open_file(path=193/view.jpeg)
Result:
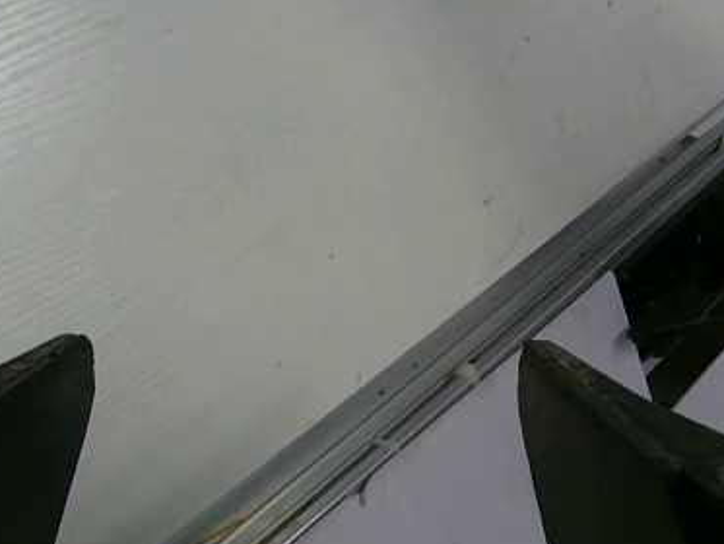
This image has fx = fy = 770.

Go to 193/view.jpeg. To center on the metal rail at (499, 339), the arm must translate right.
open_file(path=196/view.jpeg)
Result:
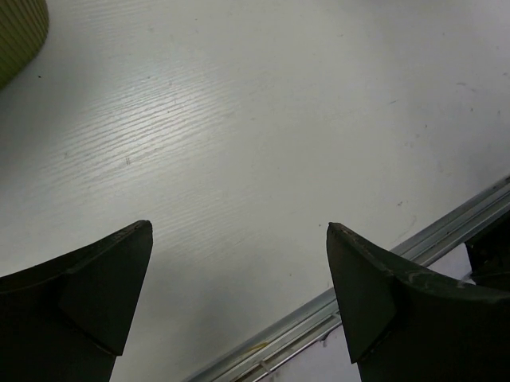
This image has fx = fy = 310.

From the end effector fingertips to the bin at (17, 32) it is 207 millimeters.
